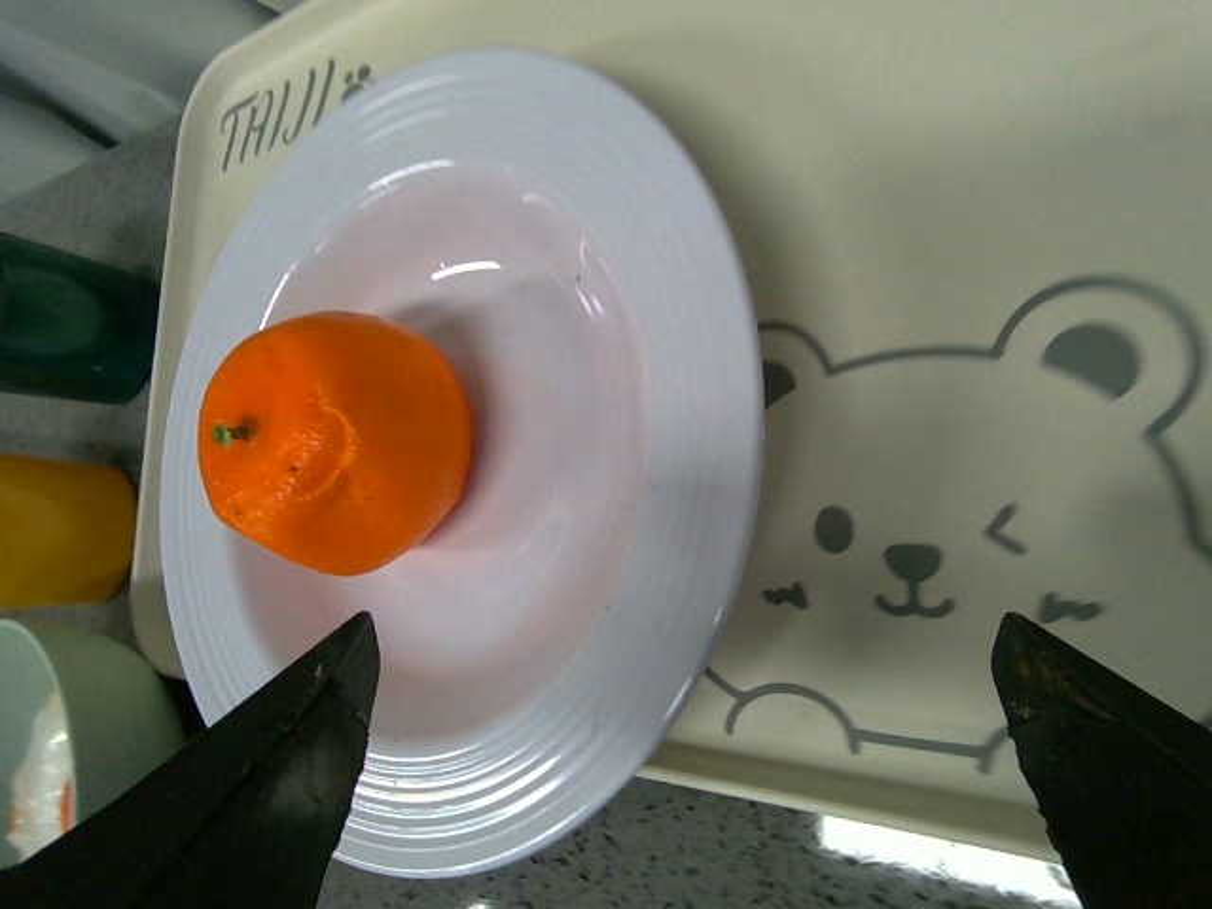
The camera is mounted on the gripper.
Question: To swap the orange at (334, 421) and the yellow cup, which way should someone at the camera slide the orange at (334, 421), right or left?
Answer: Left.

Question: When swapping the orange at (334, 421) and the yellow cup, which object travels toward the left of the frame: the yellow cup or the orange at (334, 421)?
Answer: The orange.

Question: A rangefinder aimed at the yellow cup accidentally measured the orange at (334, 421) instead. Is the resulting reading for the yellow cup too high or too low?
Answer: Too low.

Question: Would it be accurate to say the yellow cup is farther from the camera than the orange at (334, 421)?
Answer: Yes.

